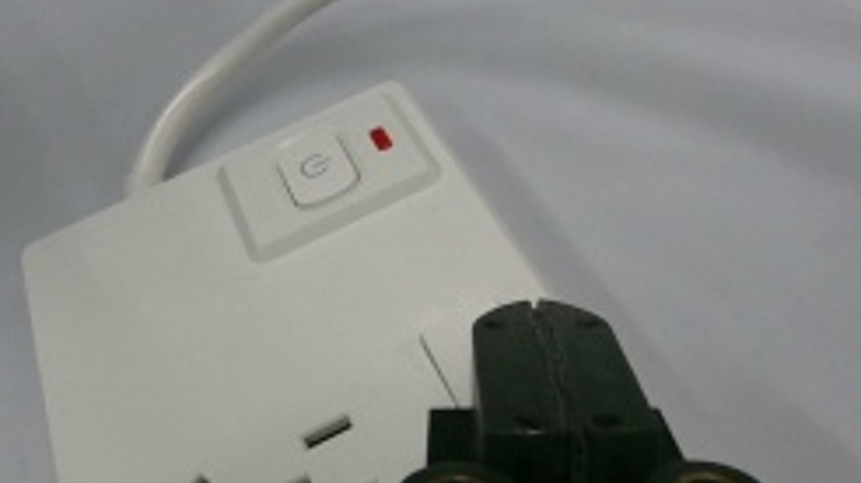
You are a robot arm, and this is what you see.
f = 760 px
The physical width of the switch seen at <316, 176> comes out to 1.3 centimeters.
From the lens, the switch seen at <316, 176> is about 14.3 centimeters away.
